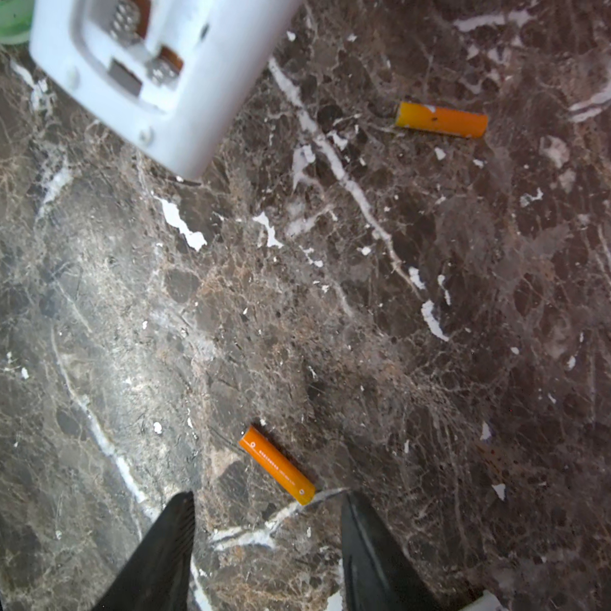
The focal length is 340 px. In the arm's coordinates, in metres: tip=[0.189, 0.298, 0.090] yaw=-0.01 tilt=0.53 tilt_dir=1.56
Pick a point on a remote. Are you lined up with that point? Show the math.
Remote: at (161, 69)
Going straight down, the gripper lands at: (261, 439)
Offset right in the image ≈ -0.022 m
Offset up in the image ≈ 0.104 m
Image right, in the arm's axes = (cos(yaw), sin(yaw)) = (cos(-0.01), sin(-0.01)) = (1.000, -0.010)
Image up, in the arm's axes = (-sin(yaw), cos(yaw)) = (0.010, 1.000)
Move = offset right × image right + offset up × image up = -0.022 × (1.000, -0.010) + 0.104 × (0.010, 1.000) = (-0.021, 0.104) m
New position = tip + move = (0.189, 0.298) + (-0.021, 0.104) = (0.168, 0.402) m
Distance to move = √((-0.021)² + 0.104²) = 0.106 m
Lined up (within 0.02 m)? 0.106 ≥ 0.02, so no
